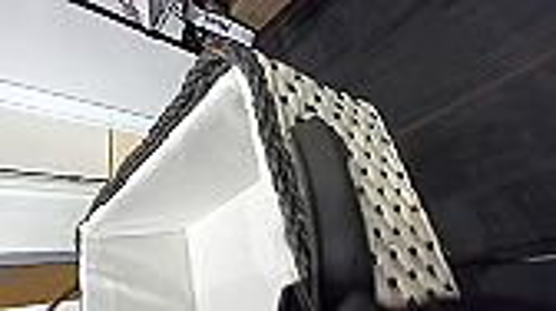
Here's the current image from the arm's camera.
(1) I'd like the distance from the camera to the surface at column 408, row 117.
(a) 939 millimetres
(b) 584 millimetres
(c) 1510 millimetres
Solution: (a) 939 millimetres
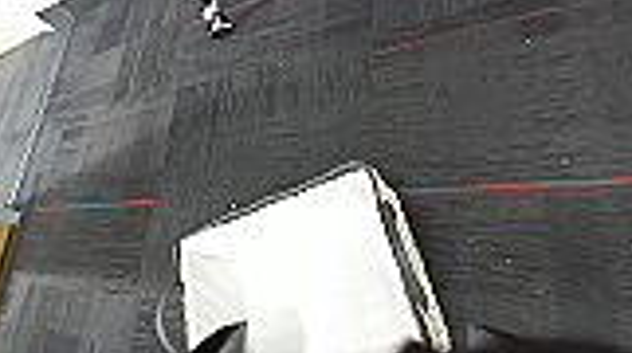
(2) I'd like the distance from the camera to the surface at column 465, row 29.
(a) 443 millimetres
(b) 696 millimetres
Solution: (b) 696 millimetres
